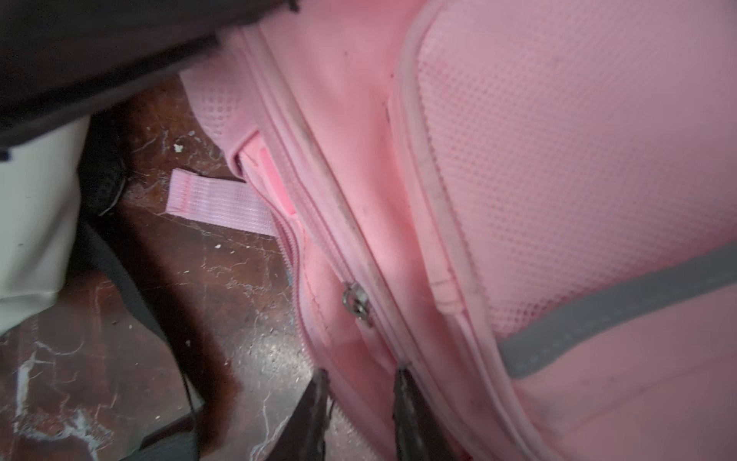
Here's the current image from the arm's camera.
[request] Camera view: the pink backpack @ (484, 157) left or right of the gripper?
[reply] Right, that's it.
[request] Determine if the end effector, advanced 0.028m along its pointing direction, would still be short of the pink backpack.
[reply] no
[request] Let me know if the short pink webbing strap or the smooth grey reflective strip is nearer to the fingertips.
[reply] The smooth grey reflective strip, it's closer.
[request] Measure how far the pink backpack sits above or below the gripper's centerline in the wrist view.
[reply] Should be 0.07m up.
